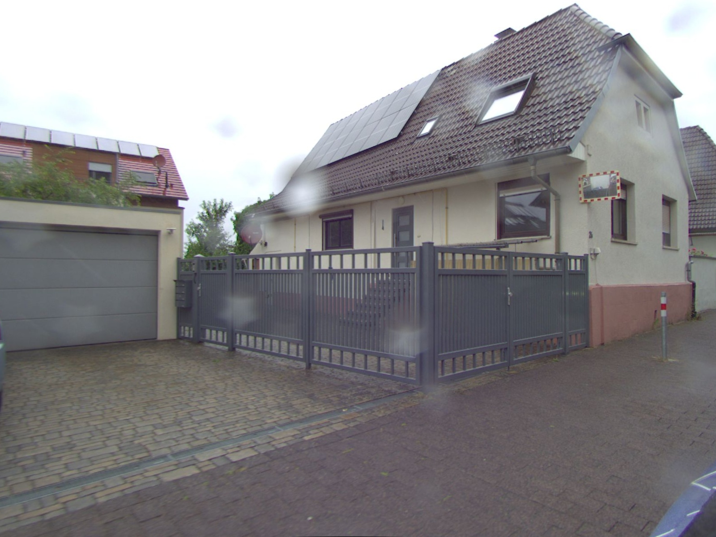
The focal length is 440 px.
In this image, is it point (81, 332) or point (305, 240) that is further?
point (305, 240)

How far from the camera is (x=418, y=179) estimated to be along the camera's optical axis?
10.7 m

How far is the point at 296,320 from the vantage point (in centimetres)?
686

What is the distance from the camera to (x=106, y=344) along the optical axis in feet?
27.7

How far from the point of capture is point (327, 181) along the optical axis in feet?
54.1

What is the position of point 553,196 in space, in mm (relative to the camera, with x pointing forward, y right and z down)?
(8970, 3920, -1398)

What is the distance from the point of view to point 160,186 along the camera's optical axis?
27.7 m

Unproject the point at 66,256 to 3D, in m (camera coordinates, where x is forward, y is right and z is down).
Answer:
(8.19, -5.45, -0.22)

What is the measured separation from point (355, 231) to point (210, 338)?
6689 millimetres

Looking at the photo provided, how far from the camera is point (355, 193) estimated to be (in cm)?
1268

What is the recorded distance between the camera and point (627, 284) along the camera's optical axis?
935 cm

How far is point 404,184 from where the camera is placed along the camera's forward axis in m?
11.1

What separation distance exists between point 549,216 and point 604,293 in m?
1.79

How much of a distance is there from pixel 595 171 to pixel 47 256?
10.2 m

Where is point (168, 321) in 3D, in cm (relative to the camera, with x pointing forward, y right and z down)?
(925, -397, 106)

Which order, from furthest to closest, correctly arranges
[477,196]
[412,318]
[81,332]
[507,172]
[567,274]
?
1. [477,196]
2. [507,172]
3. [81,332]
4. [567,274]
5. [412,318]

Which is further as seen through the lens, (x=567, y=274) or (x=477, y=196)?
(x=477, y=196)

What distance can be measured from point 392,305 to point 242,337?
336cm

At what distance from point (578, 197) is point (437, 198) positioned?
3.58 meters

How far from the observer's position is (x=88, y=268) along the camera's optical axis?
8428 mm

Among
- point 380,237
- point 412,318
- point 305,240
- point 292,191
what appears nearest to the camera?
point 412,318

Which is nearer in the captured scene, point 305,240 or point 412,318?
point 412,318

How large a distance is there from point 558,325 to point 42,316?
356 inches
